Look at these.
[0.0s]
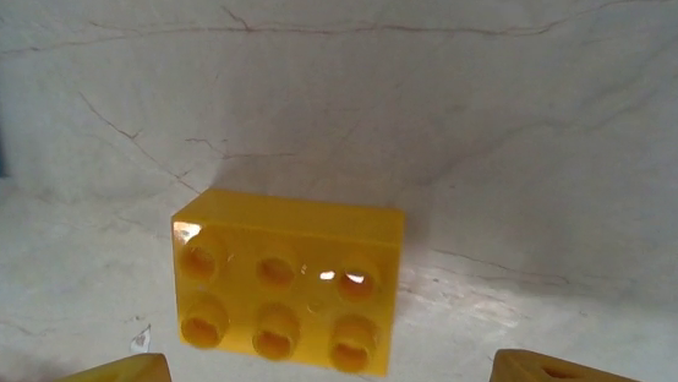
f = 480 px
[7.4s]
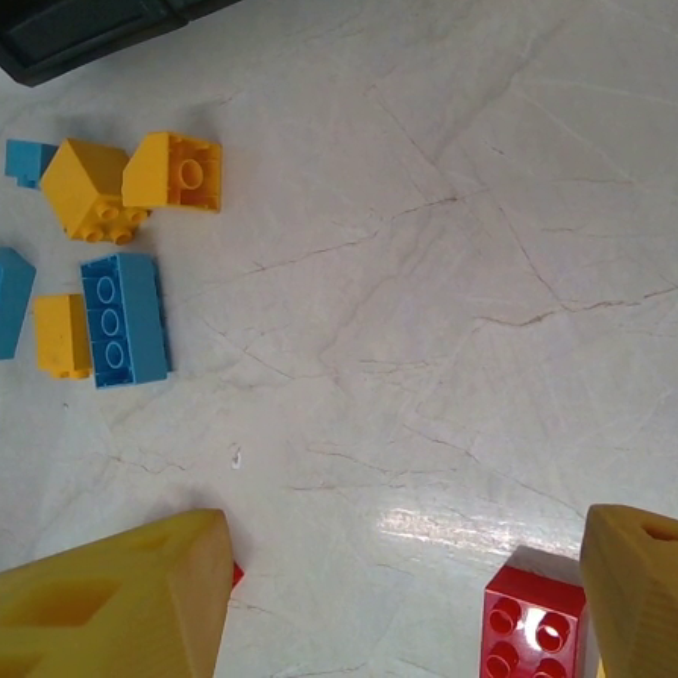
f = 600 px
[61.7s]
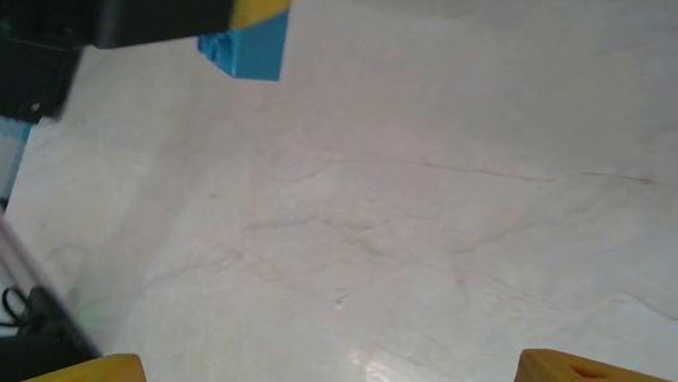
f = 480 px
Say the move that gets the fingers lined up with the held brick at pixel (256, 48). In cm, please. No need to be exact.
left by 2 centimeters and up by 4 centimeters
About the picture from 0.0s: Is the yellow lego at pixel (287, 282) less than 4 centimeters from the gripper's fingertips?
yes
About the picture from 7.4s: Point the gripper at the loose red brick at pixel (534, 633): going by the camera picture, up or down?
down
